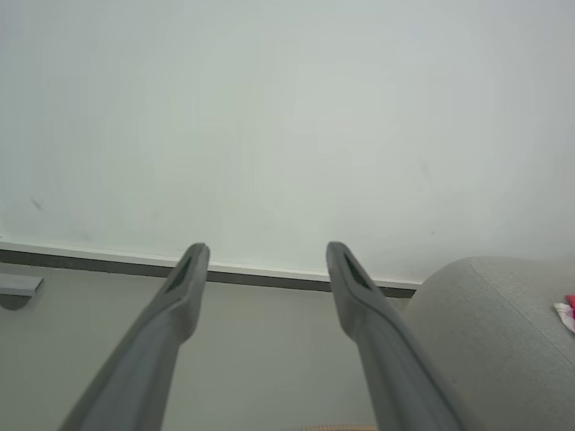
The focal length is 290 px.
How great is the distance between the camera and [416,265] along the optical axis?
0.906 meters

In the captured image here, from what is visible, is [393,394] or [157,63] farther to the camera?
[157,63]

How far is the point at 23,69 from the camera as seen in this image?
0.475 meters

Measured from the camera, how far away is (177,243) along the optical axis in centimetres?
70.9

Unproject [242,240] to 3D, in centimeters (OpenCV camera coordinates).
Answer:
(-11.8, 6.5, 74.2)

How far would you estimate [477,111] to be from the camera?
69.4 centimetres

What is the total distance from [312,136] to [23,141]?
0.595 metres

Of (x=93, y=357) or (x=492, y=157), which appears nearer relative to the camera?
(x=93, y=357)

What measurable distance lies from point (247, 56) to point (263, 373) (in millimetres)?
639

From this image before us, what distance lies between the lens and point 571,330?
442 mm

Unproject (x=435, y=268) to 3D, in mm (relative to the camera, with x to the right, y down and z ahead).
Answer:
(454, 165, 927)

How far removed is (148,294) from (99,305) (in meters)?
0.111

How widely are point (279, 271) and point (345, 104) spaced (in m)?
0.451

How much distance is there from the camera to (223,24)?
0.516 meters

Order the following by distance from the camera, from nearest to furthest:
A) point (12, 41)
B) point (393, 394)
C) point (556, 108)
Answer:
point (393, 394) → point (12, 41) → point (556, 108)

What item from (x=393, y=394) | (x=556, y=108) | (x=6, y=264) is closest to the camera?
(x=393, y=394)

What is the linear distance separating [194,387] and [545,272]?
0.706 meters

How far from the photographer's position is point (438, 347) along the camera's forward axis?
1.882 feet

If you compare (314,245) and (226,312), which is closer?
(226,312)

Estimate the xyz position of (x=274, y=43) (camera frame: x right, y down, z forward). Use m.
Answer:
(-0.025, -0.318, 0.549)

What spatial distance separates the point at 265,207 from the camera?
0.711 m

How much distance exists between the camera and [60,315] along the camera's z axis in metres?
0.568

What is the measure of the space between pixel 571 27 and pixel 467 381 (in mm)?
755
